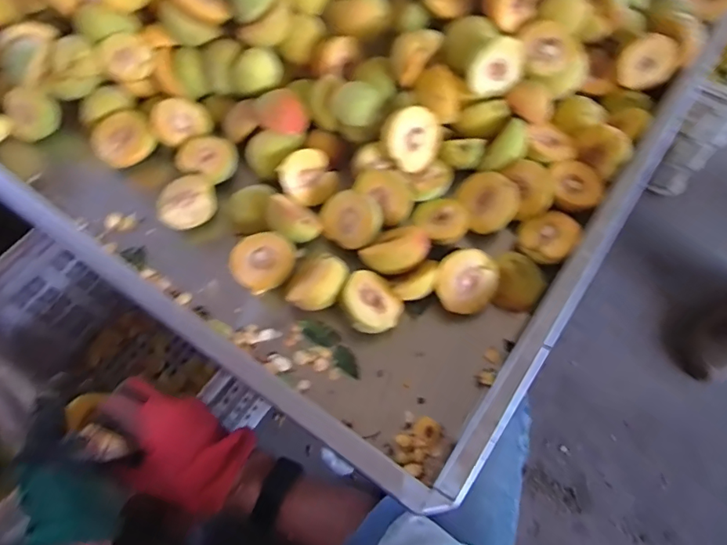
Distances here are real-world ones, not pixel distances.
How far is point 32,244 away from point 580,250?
0.692 meters

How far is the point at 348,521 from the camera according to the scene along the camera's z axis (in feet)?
1.395

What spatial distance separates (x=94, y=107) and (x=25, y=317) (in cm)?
35.4

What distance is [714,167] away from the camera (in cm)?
149.7

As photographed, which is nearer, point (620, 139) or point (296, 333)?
point (296, 333)

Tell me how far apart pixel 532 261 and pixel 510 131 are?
152 millimetres

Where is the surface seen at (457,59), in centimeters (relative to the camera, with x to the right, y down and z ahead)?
(10.2, -23.0, 53.0)

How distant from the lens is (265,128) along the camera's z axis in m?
0.560

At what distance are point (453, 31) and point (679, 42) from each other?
0.270 metres

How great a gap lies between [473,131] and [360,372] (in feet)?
0.968

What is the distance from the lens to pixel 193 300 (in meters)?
0.502

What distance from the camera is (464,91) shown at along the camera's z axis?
530 millimetres

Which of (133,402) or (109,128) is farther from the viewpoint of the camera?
(109,128)

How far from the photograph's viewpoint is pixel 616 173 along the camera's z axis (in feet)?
1.743

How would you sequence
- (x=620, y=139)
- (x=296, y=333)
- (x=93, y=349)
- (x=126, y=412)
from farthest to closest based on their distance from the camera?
(x=93, y=349)
(x=620, y=139)
(x=296, y=333)
(x=126, y=412)

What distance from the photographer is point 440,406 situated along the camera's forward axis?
0.465 m

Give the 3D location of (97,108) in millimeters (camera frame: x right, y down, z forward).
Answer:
(-316, -195, 583)

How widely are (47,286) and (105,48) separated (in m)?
0.371

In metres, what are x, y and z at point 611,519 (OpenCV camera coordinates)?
(0.376, 0.375, 0.745)

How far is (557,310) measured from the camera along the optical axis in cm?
45.3

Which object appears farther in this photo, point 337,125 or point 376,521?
point 337,125

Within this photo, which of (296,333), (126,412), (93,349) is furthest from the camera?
(93,349)

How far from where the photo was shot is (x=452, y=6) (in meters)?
0.560
